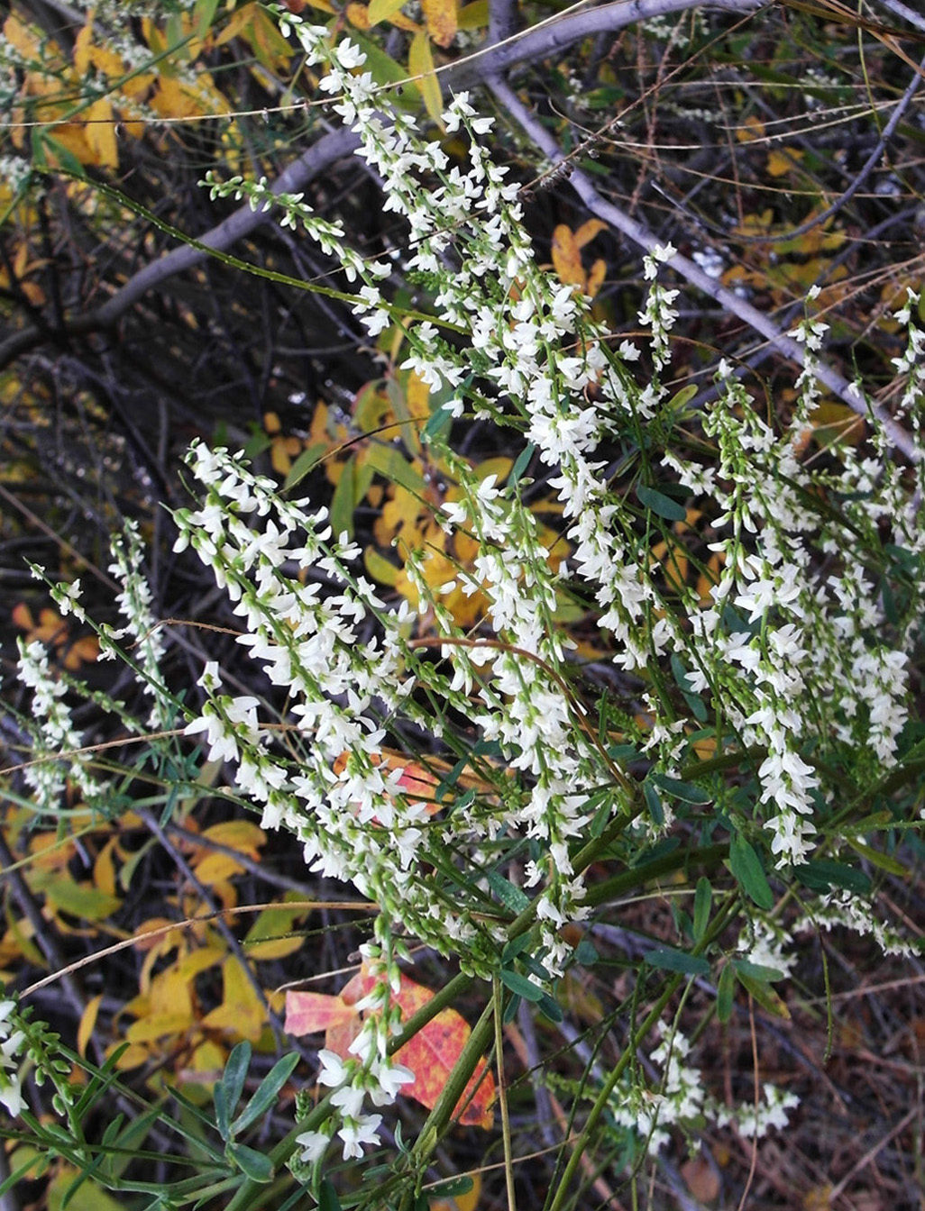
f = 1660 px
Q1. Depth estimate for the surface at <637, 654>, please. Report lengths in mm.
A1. 418

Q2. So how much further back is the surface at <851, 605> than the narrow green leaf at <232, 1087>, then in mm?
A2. 81

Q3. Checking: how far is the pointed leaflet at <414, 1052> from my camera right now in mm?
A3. 473

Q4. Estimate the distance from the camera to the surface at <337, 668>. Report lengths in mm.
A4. 398

